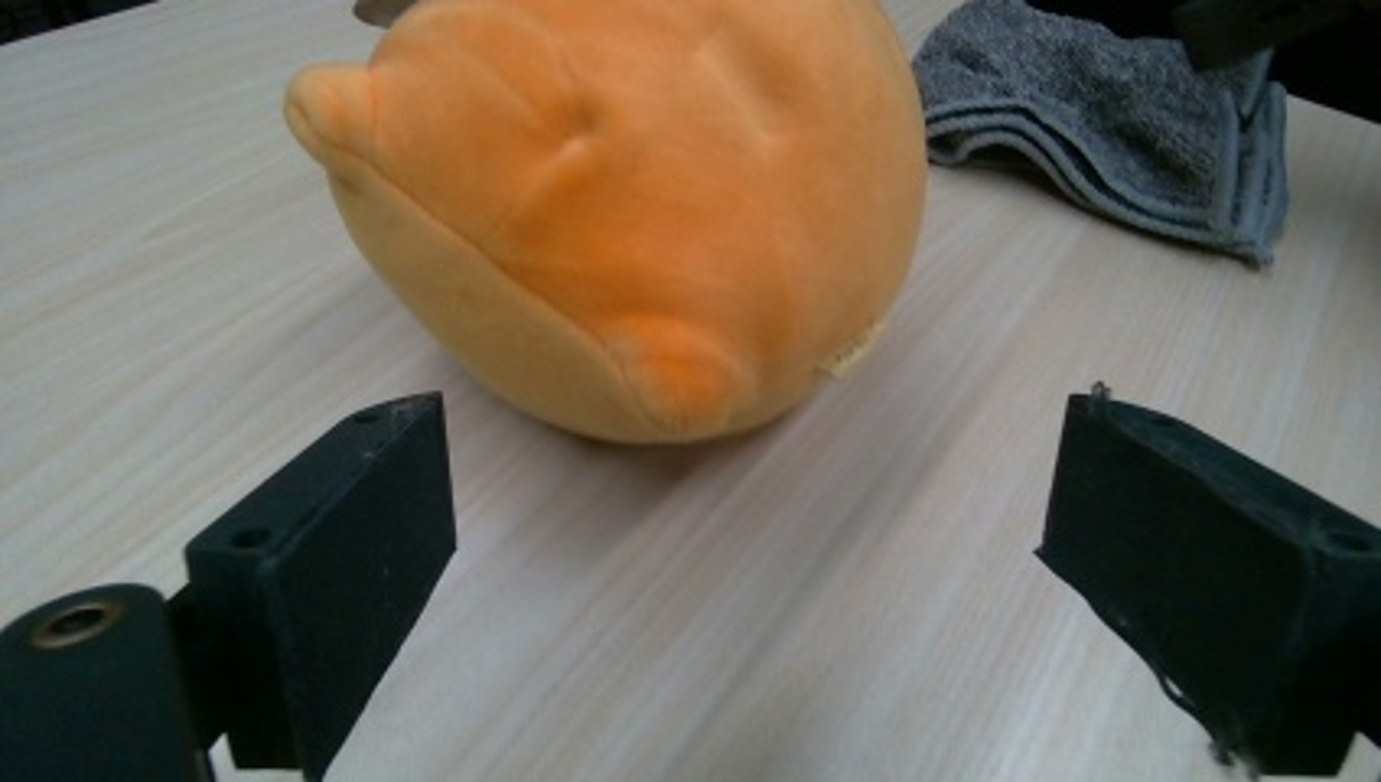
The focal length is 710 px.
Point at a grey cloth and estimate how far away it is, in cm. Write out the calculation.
Pixel: (1154, 138)
Endpoints: (917, 57), (1280, 163)
Size in pixels = sqrt((1280 - 917)**2 + (163 - 57)**2) = 378 px
Actual size ~ 14.8 cm
Depth = focal length * actual size / size in pixels = 710 * 14.8 / 378 = 27.8 cm
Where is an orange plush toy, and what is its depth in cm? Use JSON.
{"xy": [626, 171], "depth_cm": 12.5}
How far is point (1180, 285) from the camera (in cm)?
25.4
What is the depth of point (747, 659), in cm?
16.1
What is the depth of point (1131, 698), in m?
0.160
